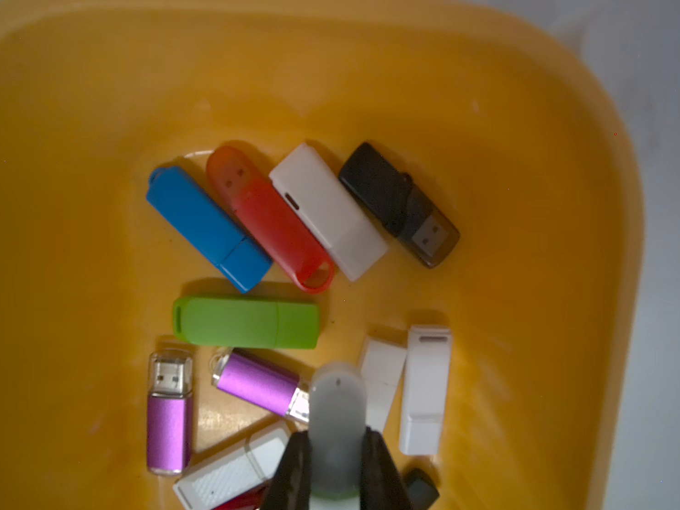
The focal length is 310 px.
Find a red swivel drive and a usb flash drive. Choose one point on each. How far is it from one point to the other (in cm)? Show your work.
Red swivel drive: pixel (248, 193), depth ≈ 11.2 cm
Usb flash drive: pixel (413, 220), depth ≈ 12.0 cm
Offset in the image plane ≈ 6.3 cm
Depth offset = 12.0 - 11.2 = 0.8 cm
Distance = sqrt(offset in the image plane^2 + depth offset^2) = sqrt(6.3^2 + 0.8^2) = 6.4 cm
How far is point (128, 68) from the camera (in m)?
0.072
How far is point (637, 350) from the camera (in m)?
0.150
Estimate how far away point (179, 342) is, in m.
0.129
